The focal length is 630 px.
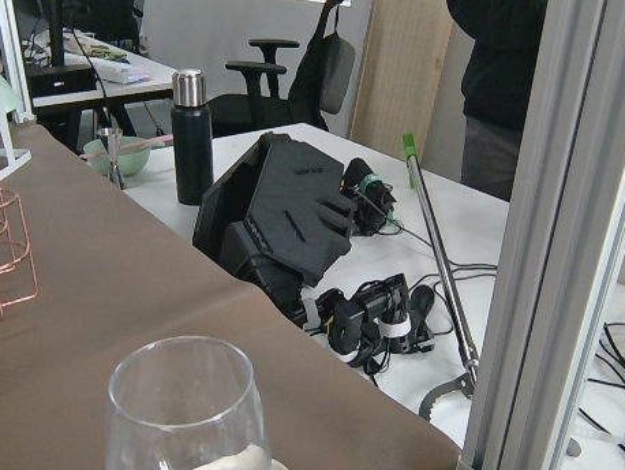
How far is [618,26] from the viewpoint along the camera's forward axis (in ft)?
0.997

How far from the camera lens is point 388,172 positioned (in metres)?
1.367

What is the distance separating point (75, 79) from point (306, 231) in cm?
140.3

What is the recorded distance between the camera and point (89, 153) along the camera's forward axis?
49.31 inches

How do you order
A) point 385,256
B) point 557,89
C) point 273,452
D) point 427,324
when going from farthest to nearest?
point 385,256 → point 427,324 → point 273,452 → point 557,89

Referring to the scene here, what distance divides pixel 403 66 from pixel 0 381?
7.594 ft

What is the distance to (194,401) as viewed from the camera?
0.304m

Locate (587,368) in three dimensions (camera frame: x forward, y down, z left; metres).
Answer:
(0.385, 0.082, -0.170)

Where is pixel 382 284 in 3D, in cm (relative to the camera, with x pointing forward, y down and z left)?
(71.1, 5.6, -8.0)

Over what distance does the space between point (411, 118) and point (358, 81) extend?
0.353 m

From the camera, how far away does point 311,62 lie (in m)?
2.680

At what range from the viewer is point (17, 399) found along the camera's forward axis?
1.807 feet

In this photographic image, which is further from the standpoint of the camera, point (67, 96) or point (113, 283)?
point (67, 96)

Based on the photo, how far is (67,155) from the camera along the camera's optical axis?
113.2cm

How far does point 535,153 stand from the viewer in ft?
1.166

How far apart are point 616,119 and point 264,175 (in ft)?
1.932

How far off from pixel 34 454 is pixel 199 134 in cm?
74.1

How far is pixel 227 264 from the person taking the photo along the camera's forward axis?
0.807m

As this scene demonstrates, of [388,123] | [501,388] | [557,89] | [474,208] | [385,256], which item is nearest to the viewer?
[557,89]

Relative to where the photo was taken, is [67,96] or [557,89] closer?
[557,89]

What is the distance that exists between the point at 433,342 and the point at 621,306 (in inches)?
12.68

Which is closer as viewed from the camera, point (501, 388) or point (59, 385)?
point (501, 388)

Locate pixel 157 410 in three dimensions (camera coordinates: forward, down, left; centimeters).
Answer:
(29.7, 8.3, 7.3)
